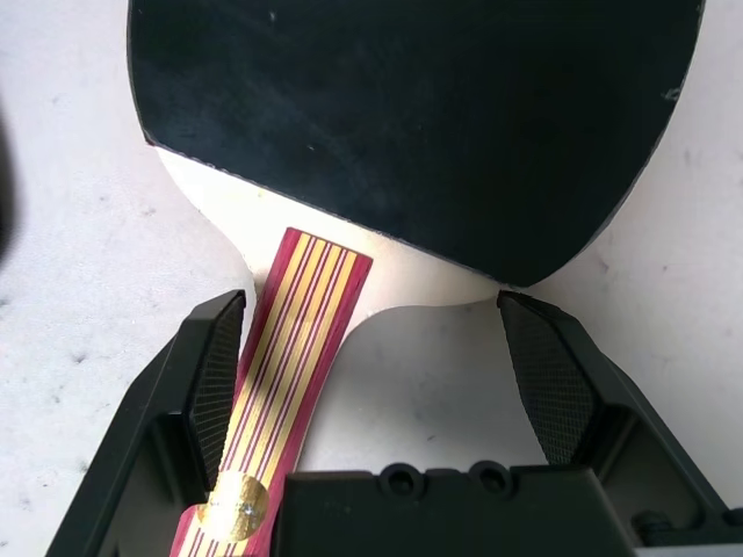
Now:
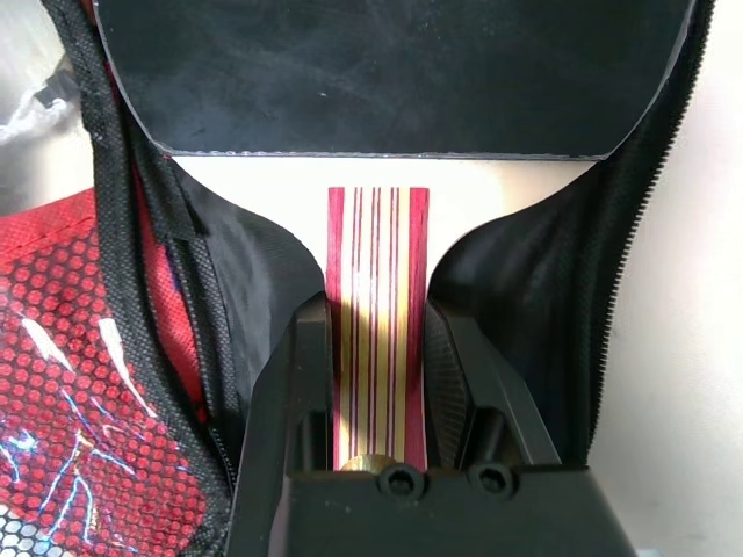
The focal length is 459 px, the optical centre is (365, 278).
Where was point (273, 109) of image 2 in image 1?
moved
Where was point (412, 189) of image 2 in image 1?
moved
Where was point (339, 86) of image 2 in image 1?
moved
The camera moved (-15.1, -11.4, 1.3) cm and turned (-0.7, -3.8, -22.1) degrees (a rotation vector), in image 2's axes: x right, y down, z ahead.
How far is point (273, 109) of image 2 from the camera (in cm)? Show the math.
In image 1: it moved, so can't triangulate
Depth ≈ 11.1 cm
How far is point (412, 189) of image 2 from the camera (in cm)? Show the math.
In image 1: it moved, so can't triangulate
Depth ≈ 11.3 cm
